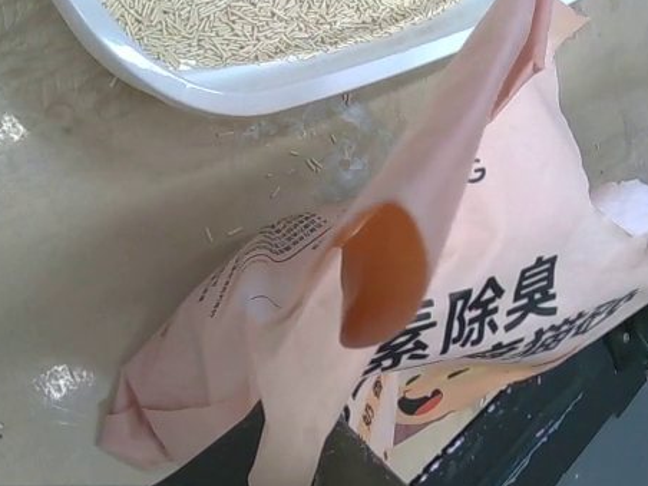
In camera coordinates, the spot at (x=389, y=23) has a depth of 34.3 cm.
Measured from the camera, the closer of the spot at (x=254, y=211) and the spot at (x=641, y=329) is the spot at (x=254, y=211).
Measured from the camera, the spot at (x=621, y=91) is 52.5 cm away.
Relative to the camera, the spot at (x=111, y=400) sits at a depth of 25.6 cm.
The camera's distance to the spot at (x=581, y=263) comes out to 18.2 cm.
The depth of the spot at (x=156, y=270) is 26.9 cm.
